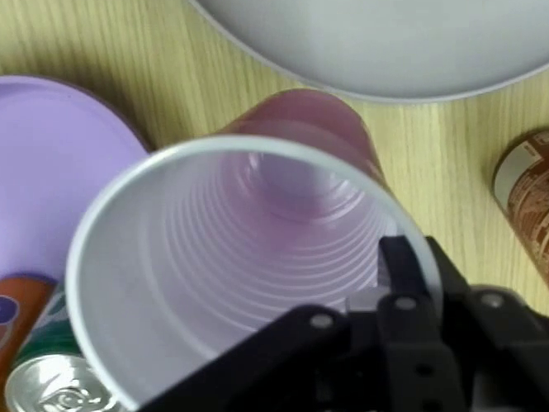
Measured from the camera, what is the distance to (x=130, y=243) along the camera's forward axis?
17.4 centimetres

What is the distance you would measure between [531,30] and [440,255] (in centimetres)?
18.4

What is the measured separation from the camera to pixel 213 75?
309 millimetres

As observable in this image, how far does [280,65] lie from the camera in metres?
0.300

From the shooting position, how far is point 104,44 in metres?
0.306

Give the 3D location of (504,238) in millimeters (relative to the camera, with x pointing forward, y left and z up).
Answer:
(343, -133, -19)

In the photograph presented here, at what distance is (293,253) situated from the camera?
0.231 m

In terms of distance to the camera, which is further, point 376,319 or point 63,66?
point 63,66

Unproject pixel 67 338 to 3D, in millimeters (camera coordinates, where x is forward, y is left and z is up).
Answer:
(263, 89, -57)

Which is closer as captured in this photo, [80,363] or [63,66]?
[80,363]

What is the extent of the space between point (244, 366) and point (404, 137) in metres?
0.234

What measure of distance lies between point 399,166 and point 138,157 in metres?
0.140

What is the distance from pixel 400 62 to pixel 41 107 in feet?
0.601

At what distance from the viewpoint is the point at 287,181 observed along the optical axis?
25.6cm

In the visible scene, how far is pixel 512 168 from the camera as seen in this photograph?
0.994ft

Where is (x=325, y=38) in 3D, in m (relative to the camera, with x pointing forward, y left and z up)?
(0.293, -0.025, 0.081)

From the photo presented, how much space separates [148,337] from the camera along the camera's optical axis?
0.566 feet

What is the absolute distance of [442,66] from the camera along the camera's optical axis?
295 millimetres

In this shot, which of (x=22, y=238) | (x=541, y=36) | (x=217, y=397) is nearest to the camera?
(x=217, y=397)

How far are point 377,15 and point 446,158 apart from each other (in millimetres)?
86

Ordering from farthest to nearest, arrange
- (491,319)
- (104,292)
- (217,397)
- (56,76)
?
(56,76) > (104,292) > (491,319) > (217,397)

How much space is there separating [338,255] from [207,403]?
0.138 meters
